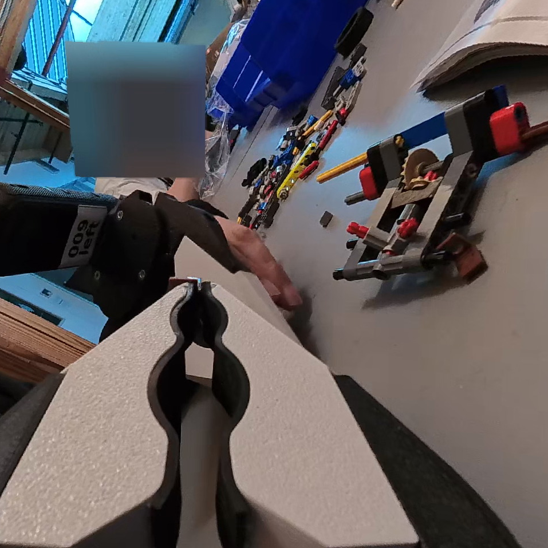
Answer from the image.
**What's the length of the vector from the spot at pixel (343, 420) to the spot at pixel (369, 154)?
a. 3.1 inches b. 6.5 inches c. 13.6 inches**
b

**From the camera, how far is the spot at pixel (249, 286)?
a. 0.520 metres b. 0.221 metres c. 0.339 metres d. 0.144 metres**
b

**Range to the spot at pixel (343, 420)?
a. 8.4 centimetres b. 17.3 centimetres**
a

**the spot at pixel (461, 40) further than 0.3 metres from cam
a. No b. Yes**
a

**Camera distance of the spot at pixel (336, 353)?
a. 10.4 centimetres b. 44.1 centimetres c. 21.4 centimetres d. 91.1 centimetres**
c

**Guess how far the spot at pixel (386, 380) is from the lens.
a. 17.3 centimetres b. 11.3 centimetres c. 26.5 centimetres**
a

